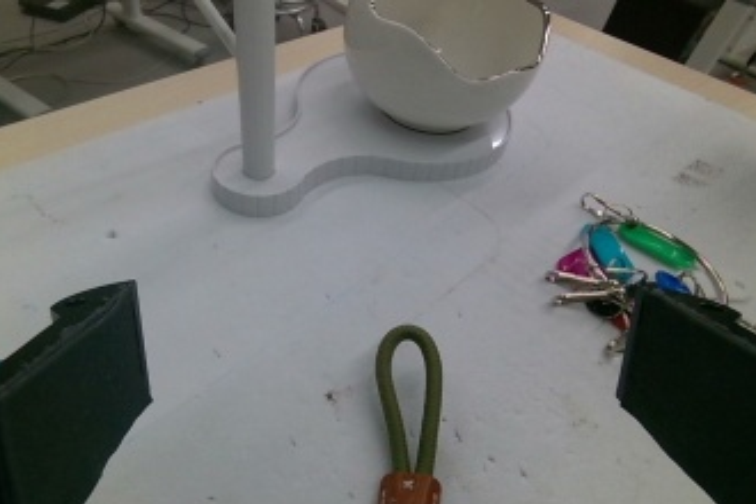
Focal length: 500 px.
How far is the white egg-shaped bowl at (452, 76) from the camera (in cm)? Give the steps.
True span ≈ 12.1 cm
Edges: (349, 66), (539, 66)
Apparent span = 539 − 349 = 190 px
Distance from the camera = focal length × true span / apparent span = 500 × 12.1 / 190 = 31.8 cm
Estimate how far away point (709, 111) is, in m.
0.451
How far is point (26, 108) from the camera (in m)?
1.353
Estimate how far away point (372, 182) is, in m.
0.333
